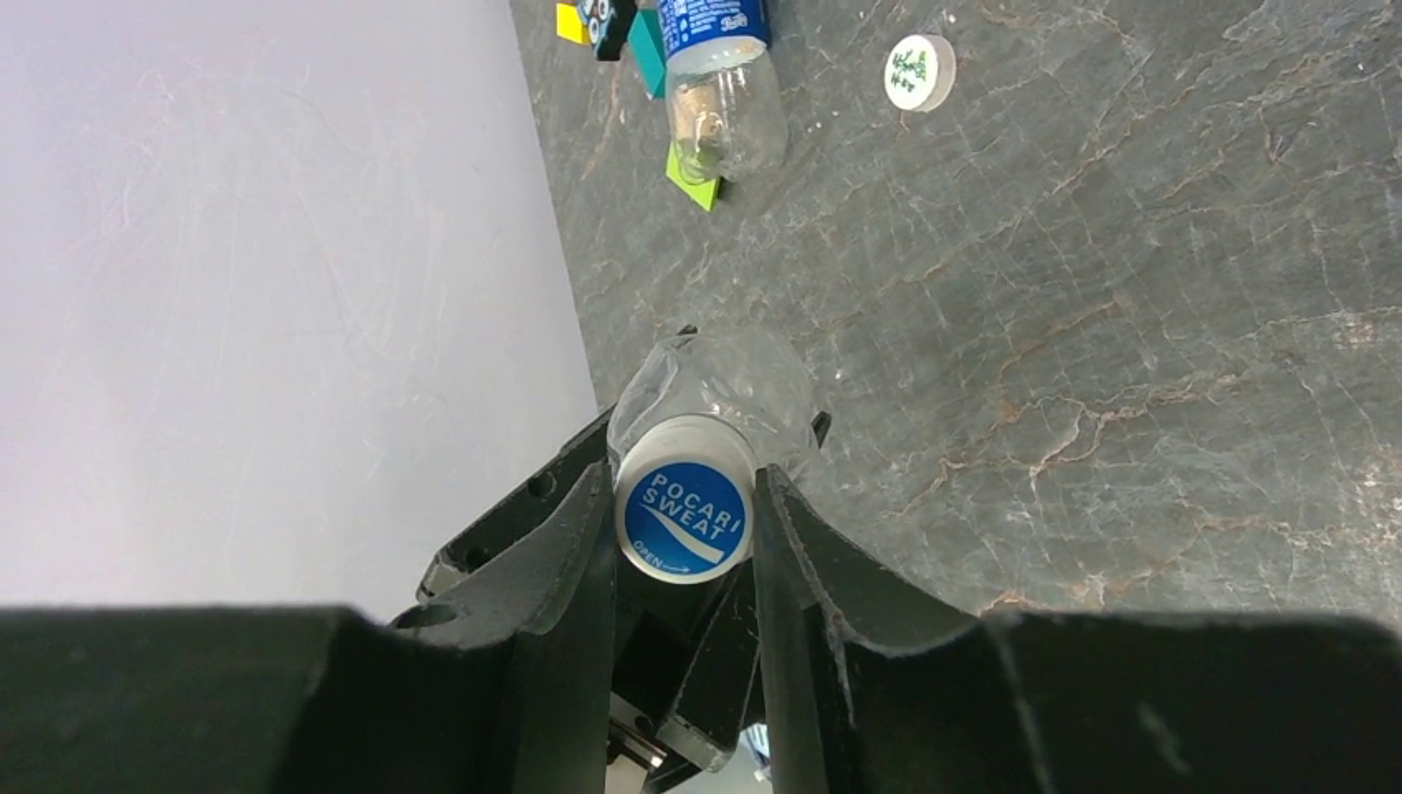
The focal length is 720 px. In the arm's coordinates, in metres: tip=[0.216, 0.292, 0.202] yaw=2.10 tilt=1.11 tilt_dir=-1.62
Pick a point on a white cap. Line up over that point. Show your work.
White cap: pixel (685, 516)
Going straight down, the gripper lands at: (689, 479)
Error right in the picture ≈ 0.007 m
Error up in the picture ≈ -0.004 m
Picture right, in the arm's axes = (cos(yaw), sin(yaw)) = (cos(2.10), sin(2.10)) = (-0.505, 0.863)
Picture up, in the arm's axes = (-sin(yaw), cos(yaw)) = (-0.863, -0.505)
Move = error right × picture right + error up × picture up = 0.007 × (-0.505, 0.863) + (-0.004) × (-0.863, -0.505) = (0.000, 0.008) m
Target = tip + move = (0.216, 0.292) + (0.000, 0.008) = (0.216, 0.300) m
Distance to move = √(0.000² + 0.008²) = 0.008 m
Lined up before moving (within 0.02 m)? 0.008 < 0.02, so yes
